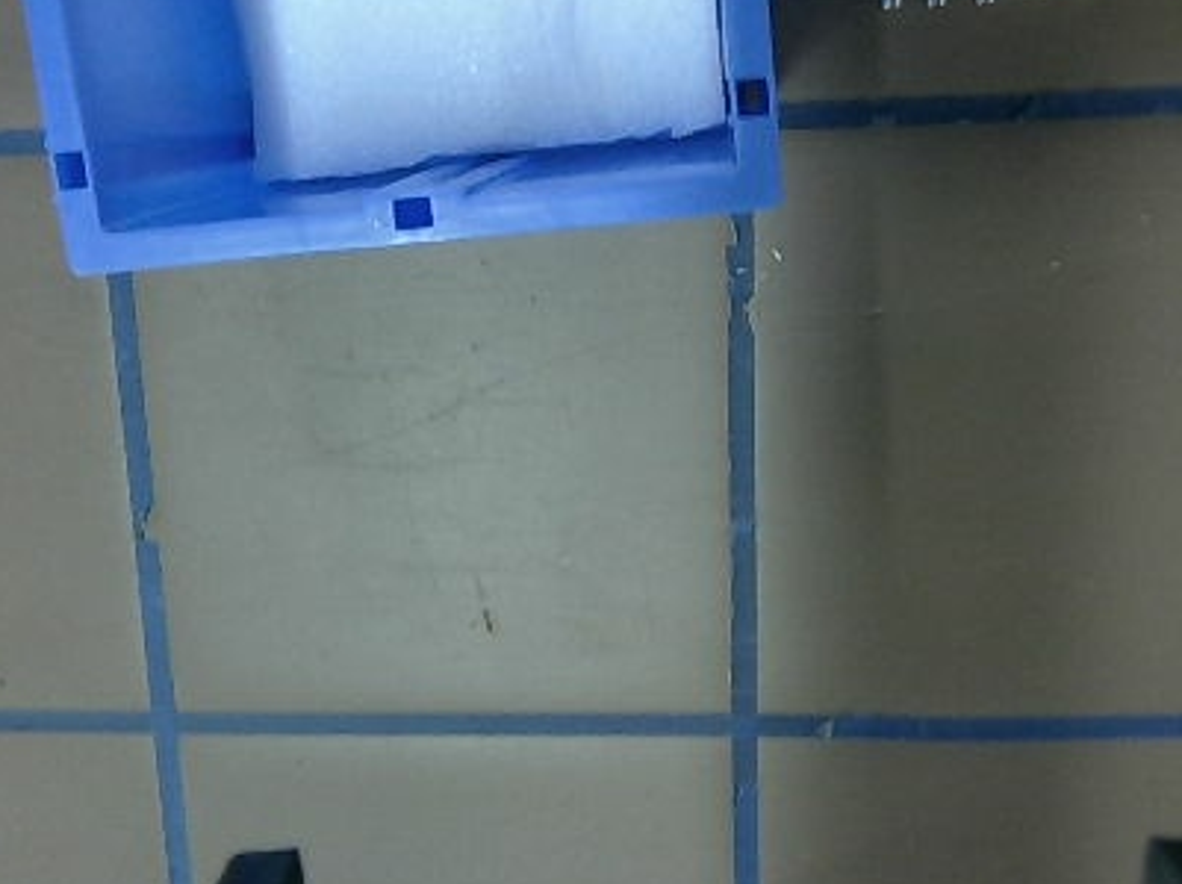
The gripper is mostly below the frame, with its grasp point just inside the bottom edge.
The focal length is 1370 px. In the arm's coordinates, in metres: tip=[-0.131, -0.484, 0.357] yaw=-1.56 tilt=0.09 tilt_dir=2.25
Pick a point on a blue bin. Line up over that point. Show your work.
Blue bin: pixel (142, 75)
Going straight down, the gripper lands at: (716, 374)
Offset right in the image ≈ -0.173 m
Offset up in the image ≈ 0.111 m
Image right, in the arm's axes = (cos(yaw), sin(yaw)) = (cos(-1.56), sin(-1.56)) = (0.011, -1.000)
Image up, in the arm's axes = (-sin(yaw), cos(yaw)) = (1.000, 0.011)
Move = offset right × image right + offset up × image up = -0.173 × (0.011, -1.000) + 0.111 × (1.000, 0.011) = (0.109, 0.174) m
New position = tip + move = (-0.131, -0.484) + (0.109, 0.174) = (-0.022, -0.310) m
Length of the move = √(0.109² + 0.174²) = 0.205 m
Lined up before the move (within 0.02 m)? 0.205 ≥ 0.02, so no
